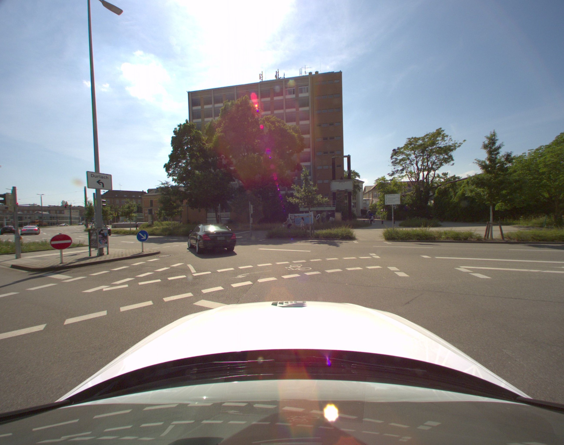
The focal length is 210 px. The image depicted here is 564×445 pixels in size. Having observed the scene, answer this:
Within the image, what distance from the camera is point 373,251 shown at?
10.3 meters

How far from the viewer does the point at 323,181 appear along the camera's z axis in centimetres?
5492

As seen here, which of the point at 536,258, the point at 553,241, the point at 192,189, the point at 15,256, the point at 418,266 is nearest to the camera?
the point at 418,266

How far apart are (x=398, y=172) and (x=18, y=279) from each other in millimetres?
49617

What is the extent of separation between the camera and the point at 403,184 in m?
49.8

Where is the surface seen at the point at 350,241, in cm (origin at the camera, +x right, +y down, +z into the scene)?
(455, 144, 1487)

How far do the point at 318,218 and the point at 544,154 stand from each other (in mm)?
21215

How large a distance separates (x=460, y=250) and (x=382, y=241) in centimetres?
490

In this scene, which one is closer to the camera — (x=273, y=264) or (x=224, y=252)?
(x=273, y=264)

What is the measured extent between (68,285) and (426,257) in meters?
11.7

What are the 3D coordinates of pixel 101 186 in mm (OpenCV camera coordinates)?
(-8617, -1622, 9877)

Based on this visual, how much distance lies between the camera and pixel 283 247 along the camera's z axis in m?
12.4

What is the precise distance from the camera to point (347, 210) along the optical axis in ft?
133

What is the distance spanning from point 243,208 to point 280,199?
5444 mm

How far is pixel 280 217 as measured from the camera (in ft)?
119

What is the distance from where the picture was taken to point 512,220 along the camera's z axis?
22.5m

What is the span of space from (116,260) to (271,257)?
259 inches

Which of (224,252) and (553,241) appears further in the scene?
(553,241)

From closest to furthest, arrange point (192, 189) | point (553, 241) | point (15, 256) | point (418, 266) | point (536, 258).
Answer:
point (418, 266) < point (536, 258) < point (15, 256) < point (553, 241) < point (192, 189)

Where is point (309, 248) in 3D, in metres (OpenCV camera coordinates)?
(1.33, 1.50, 11.89)

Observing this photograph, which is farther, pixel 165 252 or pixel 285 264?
pixel 165 252

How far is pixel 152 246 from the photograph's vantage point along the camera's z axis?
14.0m

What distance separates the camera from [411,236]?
15.1m
